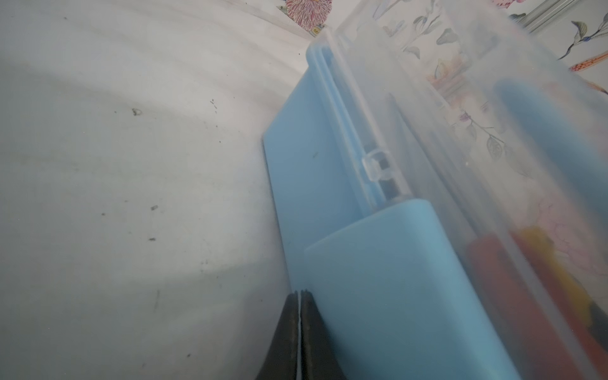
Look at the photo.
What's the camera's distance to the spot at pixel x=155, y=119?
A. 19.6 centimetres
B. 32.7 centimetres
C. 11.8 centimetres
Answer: C.
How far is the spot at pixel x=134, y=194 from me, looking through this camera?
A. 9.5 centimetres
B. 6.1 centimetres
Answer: A.
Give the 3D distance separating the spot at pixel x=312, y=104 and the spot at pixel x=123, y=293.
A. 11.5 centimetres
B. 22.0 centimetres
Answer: A.
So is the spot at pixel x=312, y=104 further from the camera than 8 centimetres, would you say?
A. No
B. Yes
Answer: B.
